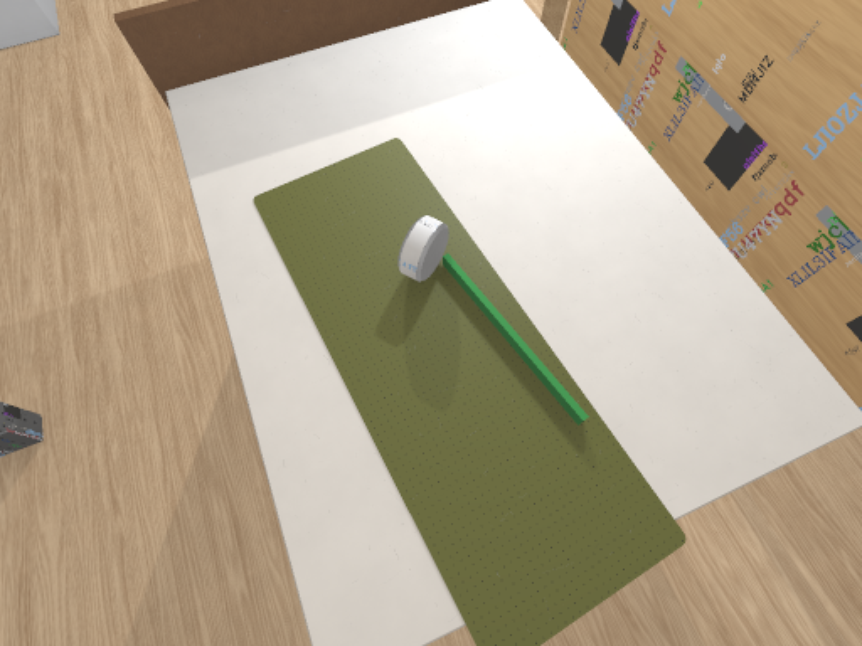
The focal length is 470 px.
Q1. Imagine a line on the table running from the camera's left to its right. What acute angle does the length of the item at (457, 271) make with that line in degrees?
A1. 55°

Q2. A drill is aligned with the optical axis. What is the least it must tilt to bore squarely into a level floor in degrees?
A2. 25°

